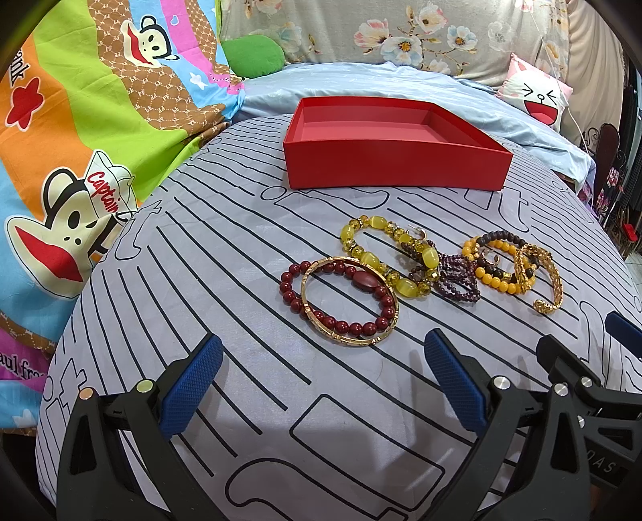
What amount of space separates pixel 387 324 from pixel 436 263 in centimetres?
4.9

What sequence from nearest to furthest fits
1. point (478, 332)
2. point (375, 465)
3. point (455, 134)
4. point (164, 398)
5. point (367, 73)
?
point (164, 398), point (375, 465), point (478, 332), point (455, 134), point (367, 73)

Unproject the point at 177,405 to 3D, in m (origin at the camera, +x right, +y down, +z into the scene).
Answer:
(-0.050, 0.051, 0.065)

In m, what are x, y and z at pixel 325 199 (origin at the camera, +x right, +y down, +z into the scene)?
(0.004, -0.055, 0.218)

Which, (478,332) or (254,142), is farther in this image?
(254,142)

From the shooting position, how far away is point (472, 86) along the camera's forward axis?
2.816ft

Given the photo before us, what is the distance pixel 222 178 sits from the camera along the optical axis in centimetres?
26.2

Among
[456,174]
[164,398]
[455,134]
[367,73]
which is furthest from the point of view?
[367,73]

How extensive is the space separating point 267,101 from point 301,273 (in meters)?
0.522

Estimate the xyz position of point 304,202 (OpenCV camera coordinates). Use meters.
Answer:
(-0.015, -0.052, 0.217)

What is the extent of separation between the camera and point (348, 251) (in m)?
0.176

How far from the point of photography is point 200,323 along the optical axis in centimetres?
14.0

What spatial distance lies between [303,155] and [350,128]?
205 mm

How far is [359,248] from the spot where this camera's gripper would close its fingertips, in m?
0.063

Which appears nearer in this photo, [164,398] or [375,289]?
[164,398]

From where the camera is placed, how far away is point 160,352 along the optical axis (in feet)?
0.407

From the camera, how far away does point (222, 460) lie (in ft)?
0.276

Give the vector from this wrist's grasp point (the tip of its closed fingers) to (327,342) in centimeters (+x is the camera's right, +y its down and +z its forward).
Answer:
(0.4, 1.0, 0.0)

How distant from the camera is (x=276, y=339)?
13.3 centimetres

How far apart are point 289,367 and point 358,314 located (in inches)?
2.00

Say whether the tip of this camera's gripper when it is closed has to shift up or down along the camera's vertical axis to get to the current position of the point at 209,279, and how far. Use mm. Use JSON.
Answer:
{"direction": "up", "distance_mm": 21}

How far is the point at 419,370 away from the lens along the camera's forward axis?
0.115 m

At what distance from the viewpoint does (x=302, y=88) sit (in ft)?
1.603

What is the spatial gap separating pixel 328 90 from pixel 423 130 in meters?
0.262

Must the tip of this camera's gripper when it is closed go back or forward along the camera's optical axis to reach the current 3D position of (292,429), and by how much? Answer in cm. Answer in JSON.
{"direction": "back", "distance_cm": 3.2}

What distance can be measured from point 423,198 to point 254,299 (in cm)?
17.3

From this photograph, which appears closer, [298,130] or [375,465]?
[375,465]
